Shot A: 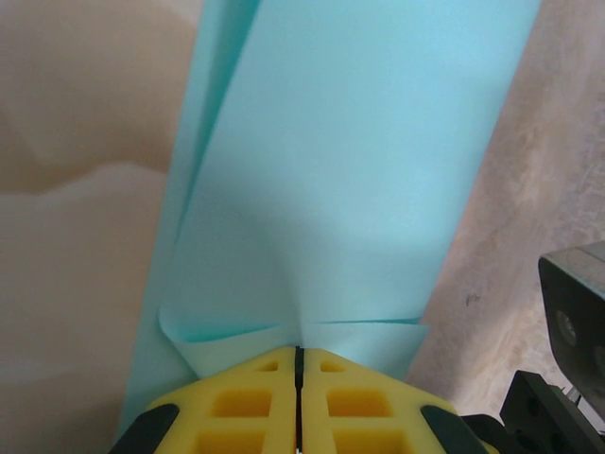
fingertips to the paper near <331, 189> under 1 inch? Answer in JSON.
{"estimate": false}

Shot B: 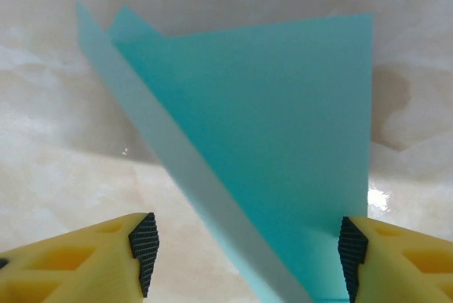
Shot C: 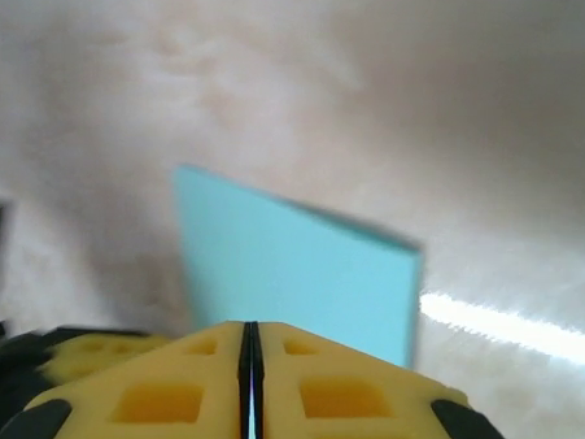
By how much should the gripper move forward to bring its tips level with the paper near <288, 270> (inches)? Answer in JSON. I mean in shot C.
{"estimate_in": 2}

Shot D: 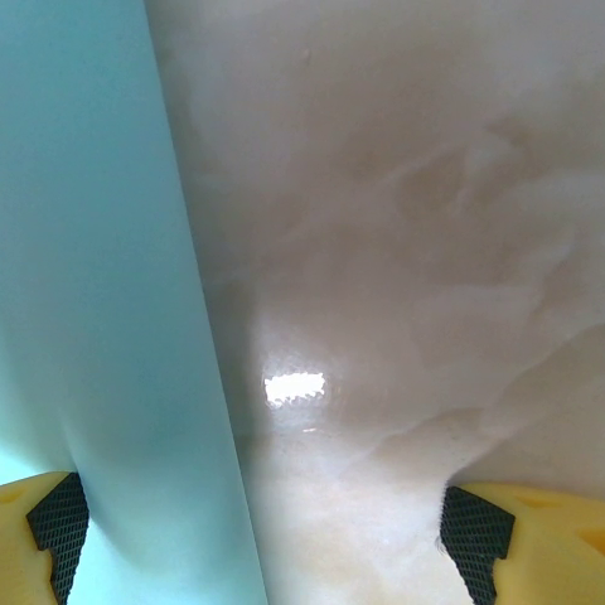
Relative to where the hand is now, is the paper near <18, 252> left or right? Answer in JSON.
{"estimate": "left"}

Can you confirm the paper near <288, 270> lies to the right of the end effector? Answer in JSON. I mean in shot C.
{"estimate": true}

